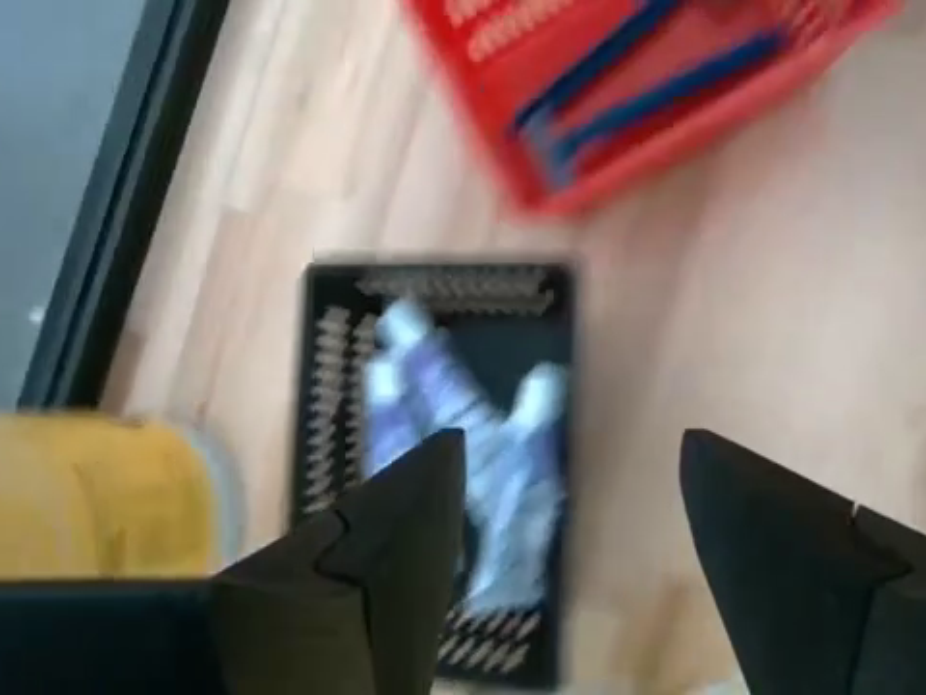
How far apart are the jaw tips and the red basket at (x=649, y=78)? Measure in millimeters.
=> That's about 219 millimeters.
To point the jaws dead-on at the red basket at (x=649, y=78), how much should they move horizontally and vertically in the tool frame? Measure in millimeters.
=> It's 46 millimeters right and 76 millimeters up in the gripper's frame.
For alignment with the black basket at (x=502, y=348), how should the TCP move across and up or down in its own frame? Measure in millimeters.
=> Move 19 millimeters left and 38 millimeters down.
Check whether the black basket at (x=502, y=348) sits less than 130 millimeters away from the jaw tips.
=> nope
